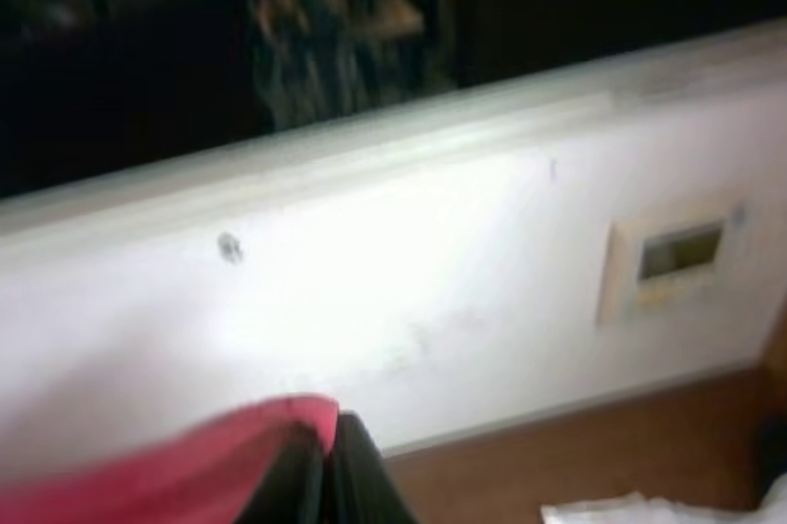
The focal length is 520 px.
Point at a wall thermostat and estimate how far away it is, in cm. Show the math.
Pixel: (670, 246)
Edges: (605, 273), (735, 243)
Apparent size = √((735 - 605)² + (273 - 243)²) = 133 px
True size ≈ 13.5 cm
Distance from the camera = focal length · true size / apparent size = 520 · 13.5 / 133 = 52.8 cm
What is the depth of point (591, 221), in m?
0.475
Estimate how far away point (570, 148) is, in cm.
43.0
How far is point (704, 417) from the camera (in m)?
0.591
